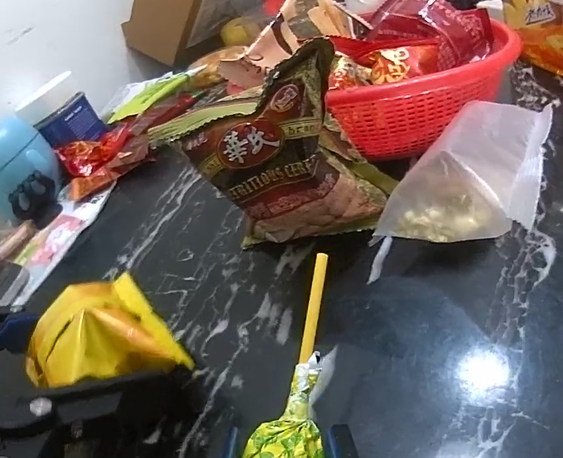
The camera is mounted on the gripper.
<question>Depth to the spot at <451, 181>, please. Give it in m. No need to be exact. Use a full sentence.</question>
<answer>The camera is separated from the spot at <451, 181> by 0.14 m.</answer>
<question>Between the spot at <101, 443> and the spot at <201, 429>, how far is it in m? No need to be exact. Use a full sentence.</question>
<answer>The vector from the spot at <201, 429> to the spot at <101, 443> has a length of 0.05 m.</answer>
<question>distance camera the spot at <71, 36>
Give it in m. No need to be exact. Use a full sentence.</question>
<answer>The z-distance from the camera to the spot at <71, 36> is 0.45 m.</answer>
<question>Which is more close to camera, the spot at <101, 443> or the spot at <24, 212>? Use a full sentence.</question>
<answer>Of the spot at <101, 443> and the spot at <24, 212>, nearest the camera position is the spot at <101, 443>.</answer>
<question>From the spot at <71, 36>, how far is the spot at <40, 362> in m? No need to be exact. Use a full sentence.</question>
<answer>The spot at <71, 36> and the spot at <40, 362> sit about 0.49 m from each other.</answer>
